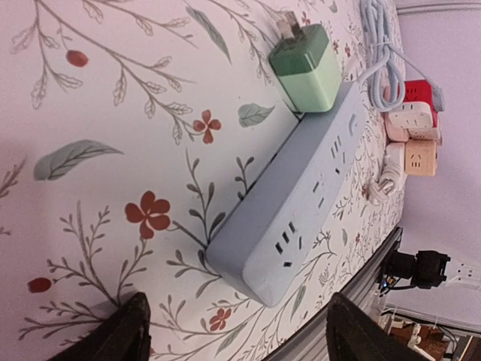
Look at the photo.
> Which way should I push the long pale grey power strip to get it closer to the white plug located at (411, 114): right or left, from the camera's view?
right
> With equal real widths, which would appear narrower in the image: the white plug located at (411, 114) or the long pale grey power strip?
the white plug
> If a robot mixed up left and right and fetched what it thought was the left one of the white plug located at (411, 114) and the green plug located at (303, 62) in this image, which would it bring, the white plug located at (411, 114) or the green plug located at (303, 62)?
the white plug
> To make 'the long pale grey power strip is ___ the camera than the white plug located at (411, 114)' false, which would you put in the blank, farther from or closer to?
farther from
